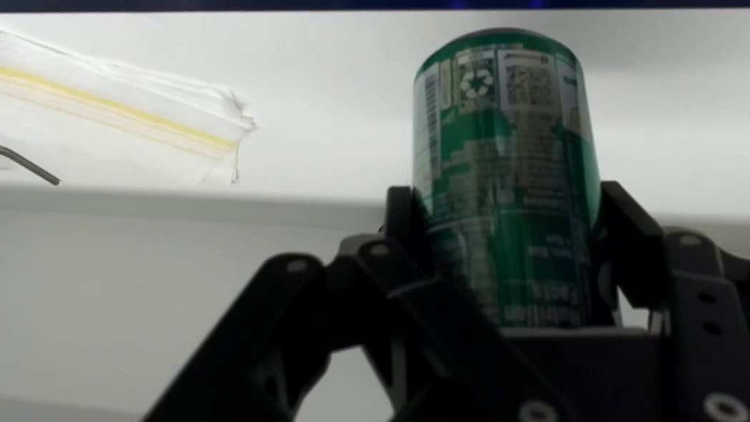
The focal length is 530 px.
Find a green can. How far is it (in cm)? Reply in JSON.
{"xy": [505, 160], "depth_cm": 13.9}
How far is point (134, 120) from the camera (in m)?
0.371
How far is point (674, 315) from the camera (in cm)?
9.2
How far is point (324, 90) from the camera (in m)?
0.306
